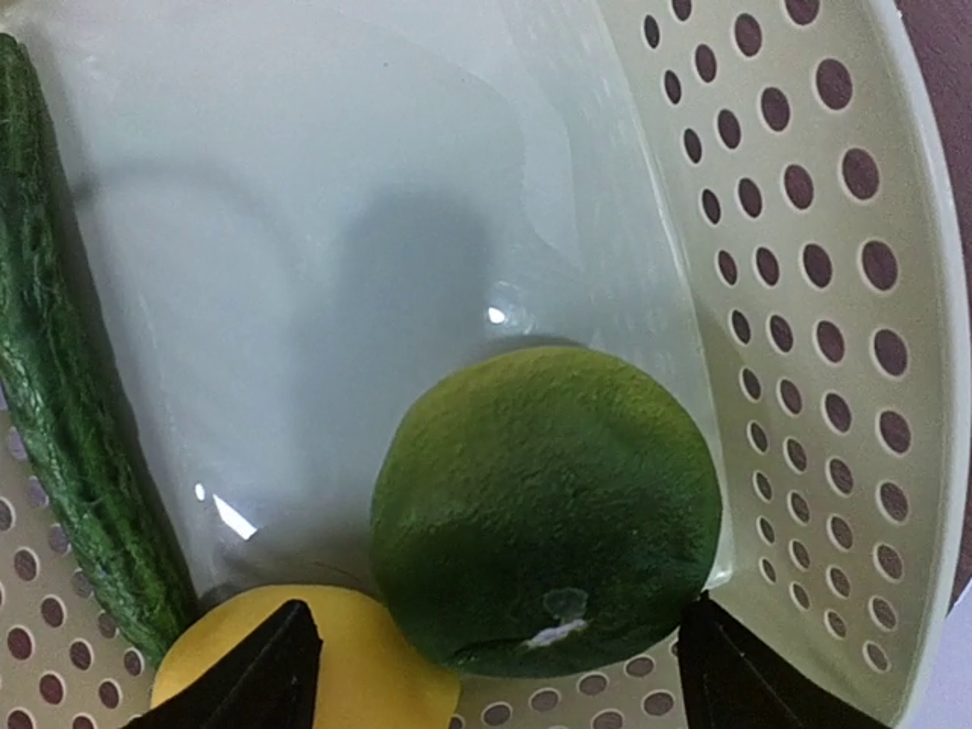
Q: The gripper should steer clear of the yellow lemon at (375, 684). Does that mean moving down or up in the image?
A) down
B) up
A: B
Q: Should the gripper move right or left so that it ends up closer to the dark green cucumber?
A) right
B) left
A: B
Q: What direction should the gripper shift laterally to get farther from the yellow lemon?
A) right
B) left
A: A
